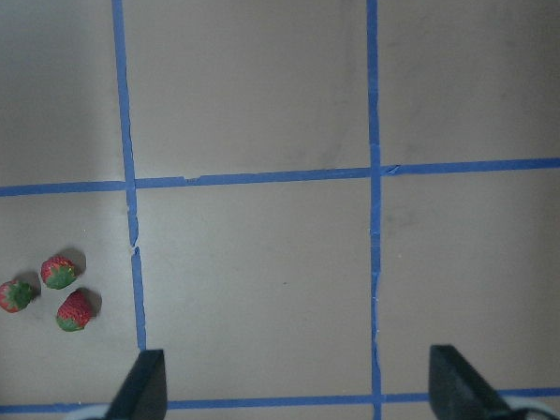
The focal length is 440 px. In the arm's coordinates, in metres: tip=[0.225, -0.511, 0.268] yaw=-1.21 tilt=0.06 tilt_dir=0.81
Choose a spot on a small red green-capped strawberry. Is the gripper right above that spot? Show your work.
Small red green-capped strawberry: pixel (15, 293)
Where the gripper would land: (284, 244)
Gap right in the picture ≈ -0.266 m
Gap up in the picture ≈ -0.041 m
Picture right, in the arm's axes = (cos(yaw), sin(yaw)) = (cos(-1.21), sin(-1.21)) = (0.353, -0.936)
Picture up, in the arm's axes = (-sin(yaw), cos(yaw)) = (0.936, 0.353)
Move = gap right * picture right + gap up * picture up = -0.266 * (0.353, -0.936) + (-0.041) * (0.936, 0.353) = (-0.132, 0.235) m
New position = tip + move = (0.225, -0.511) + (-0.132, 0.235) = (0.093, -0.276) m
Distance to move = sqrt((-0.132)^2 + 0.235^2) = 0.270 m
Lined up (within 0.02 m)? 0.270 >= 0.02, so no
